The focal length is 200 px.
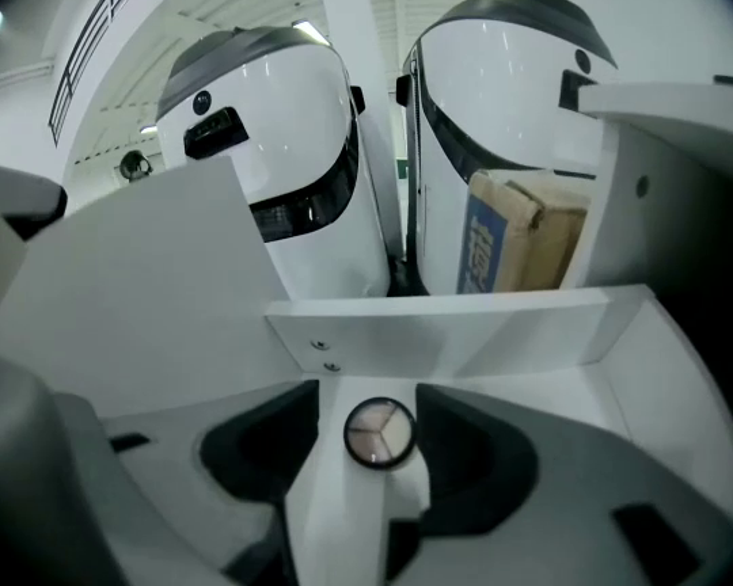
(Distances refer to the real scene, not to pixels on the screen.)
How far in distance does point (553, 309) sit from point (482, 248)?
13.2 centimetres

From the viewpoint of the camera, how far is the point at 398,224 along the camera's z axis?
1073 mm

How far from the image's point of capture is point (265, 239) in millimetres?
442

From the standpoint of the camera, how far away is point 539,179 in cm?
14.7

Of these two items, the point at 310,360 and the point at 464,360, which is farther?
the point at 310,360

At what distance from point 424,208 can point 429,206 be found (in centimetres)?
4.5

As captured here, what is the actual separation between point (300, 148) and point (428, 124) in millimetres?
333

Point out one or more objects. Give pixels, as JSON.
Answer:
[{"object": "small round makeup compact", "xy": [378, 432]}]

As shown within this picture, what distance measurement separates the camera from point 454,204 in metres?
0.434

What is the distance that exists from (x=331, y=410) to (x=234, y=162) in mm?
498

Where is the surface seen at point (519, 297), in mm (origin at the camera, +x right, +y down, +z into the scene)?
(89, 3, 104)

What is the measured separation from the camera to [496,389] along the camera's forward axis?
0.461 feet

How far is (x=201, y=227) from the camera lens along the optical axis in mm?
90

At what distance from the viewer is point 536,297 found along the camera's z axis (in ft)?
0.330

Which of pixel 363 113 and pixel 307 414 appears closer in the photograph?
pixel 307 414

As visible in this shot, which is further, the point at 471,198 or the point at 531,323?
the point at 471,198

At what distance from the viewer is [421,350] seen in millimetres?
135

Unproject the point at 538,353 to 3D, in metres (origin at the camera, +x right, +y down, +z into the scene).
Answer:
(0.124, 0.045, 0.121)
